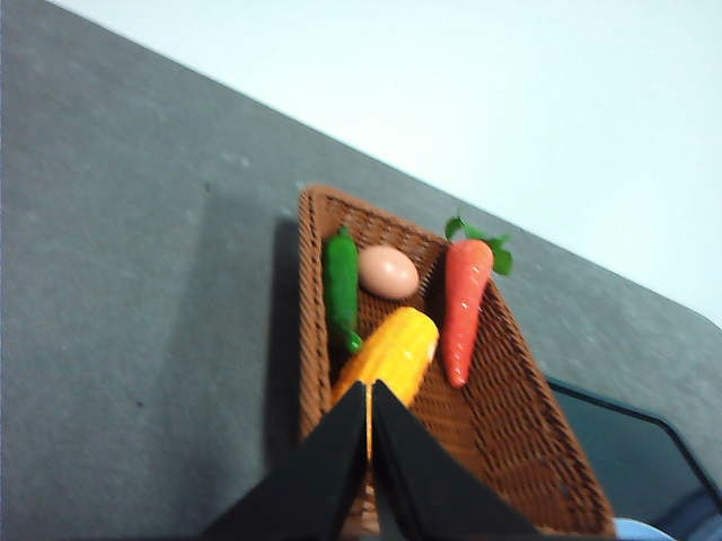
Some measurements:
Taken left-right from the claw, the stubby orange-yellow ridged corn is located 11 mm right.
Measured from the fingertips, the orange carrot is 312 mm away.
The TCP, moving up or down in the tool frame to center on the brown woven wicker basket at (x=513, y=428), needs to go 158 mm down.
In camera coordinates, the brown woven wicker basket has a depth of 359 mm.
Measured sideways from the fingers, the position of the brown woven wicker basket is 100 mm right.
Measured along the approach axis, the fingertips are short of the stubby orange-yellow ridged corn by 170 mm.
